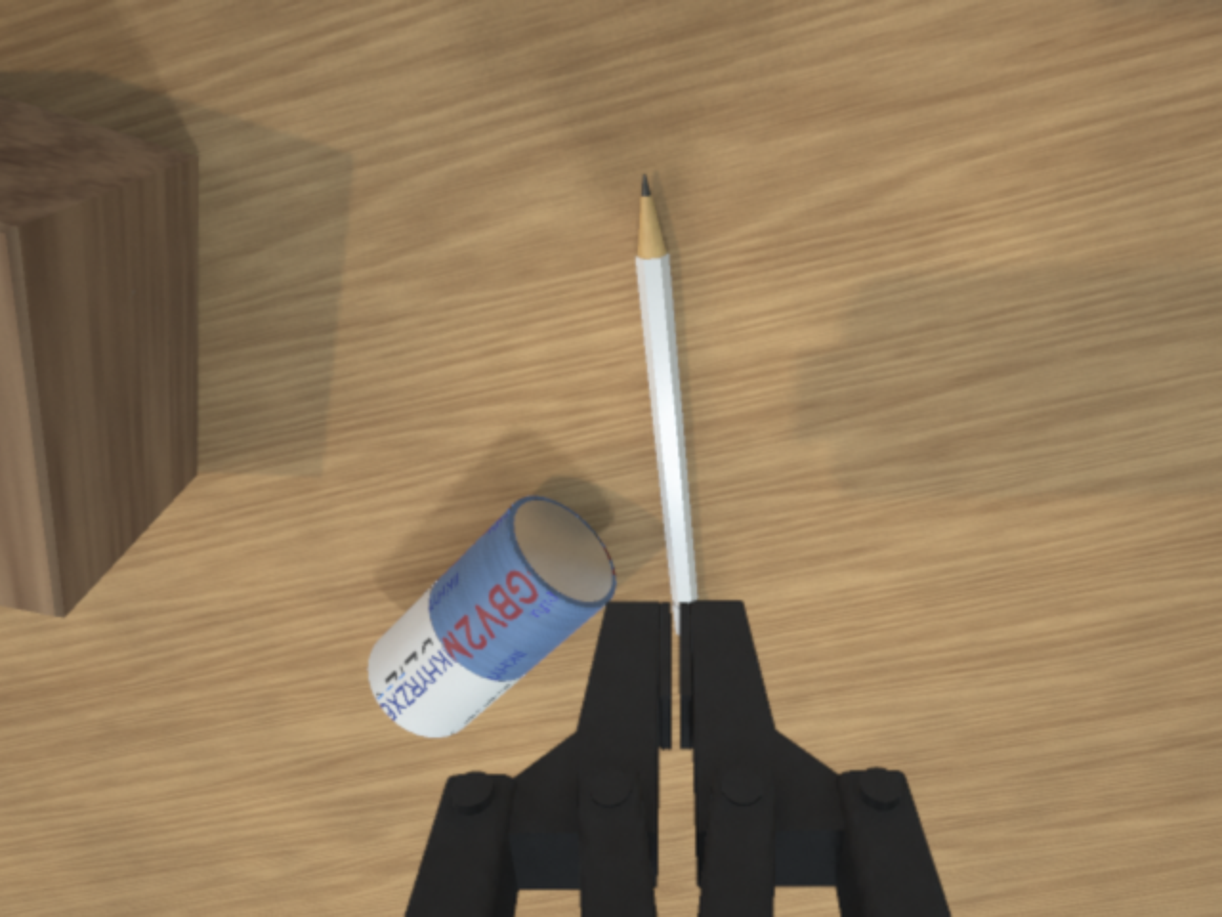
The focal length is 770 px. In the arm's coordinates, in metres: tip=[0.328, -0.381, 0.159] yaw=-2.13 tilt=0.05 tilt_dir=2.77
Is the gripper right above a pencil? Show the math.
Pencil: pixel (665, 400)
Going straight down, the gripper lands at: (670, 410)
Gap right in the image ≈ -0.001 m
Gap up in the image ≈ 0.002 m
Image right, in the arm's axes = (cos(yaw), sin(yaw)) = (cos(-2.13), sin(-2.13)) = (-0.531, -0.848)
Image up, in the arm's axes = (-sin(yaw), cos(yaw)) = (0.848, -0.531)
Move = gap right × image right + gap up × image up = -0.001 × (-0.531, -0.848) + 0.002 × (0.848, -0.531) = (0.002, 0.000) m
Target = tip + move = (0.328, -0.381) + (0.002, 0.000) = (0.330, -0.381) m
Length of the move = √(0.002² + 0.000²) = 0.002 m
Lined up (within 0.02 m)? 0.002 < 0.02, so yes
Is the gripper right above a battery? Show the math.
Battery: pixel (491, 618)
Going straight down, the gripper lands at: (670, 410)
Gap right in the image ≈ -0.042 m
Gap up in the image ≈ -0.040 m
Image right, in the arm's axes = (cos(yaw), sin(yaw)) = (cos(-2.13), sin(-2.13)) = (-0.531, -0.848)
Image up, in the arm's axes = (-sin(yaw), cos(yaw)) = (0.848, -0.531)
Move = gap right × image right + gap up × image up = -0.042 × (-0.531, -0.848) + (-0.040) × (0.848, -0.531) = (-0.012, 0.057) m
Target = tip + move = (0.328, -0.381) + (-0.012, 0.057) = (0.316, -0.324) m
Length of the move = √((-0.012)² + 0.057²) = 0.058 m
Lined up (within 0.02 m)? 0.058 ≥ 0.02, so no
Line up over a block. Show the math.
Block: pixel (23, 342)
Going straight down, the gripper lands at: (670, 410)
Gap right in the image ≈ -0.099 m
Gap up in the image ≈ 0.037 m
Image right, in the arm's axes = (cos(yaw), sin(yaw)) = (cos(-2.13), sin(-2.13)) = (-0.531, -0.848)
Image up, in the arm's axes = (-sin(yaw), cos(yaw)) = (0.848, -0.531)
Move = gap right × image right + gap up × image up = -0.099 × (-0.531, -0.848) + 0.037 × (0.848, -0.531) = (0.084, 0.064) m
Target = tip + move = (0.328, -0.381) + (0.084, 0.064) = (0.412, -0.317) m
Length of the move = √(0.084² + 0.064²) = 0.106 m
Lined up before the move (within 0.02 m)? 0.106 ≥ 0.02, so no
